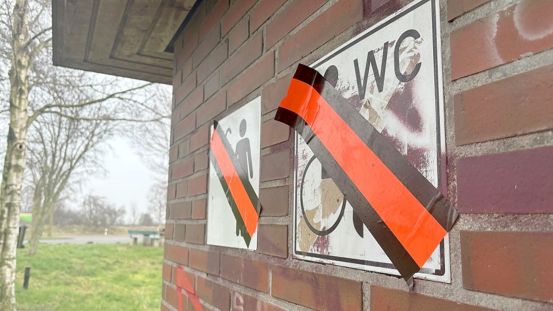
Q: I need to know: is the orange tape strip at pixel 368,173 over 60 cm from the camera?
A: yep
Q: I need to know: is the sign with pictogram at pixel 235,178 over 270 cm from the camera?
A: nope
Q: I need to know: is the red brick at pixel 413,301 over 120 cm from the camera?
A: nope
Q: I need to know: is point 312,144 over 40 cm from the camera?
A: yep
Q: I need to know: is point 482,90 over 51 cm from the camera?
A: yep
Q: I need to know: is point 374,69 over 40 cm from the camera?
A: yep
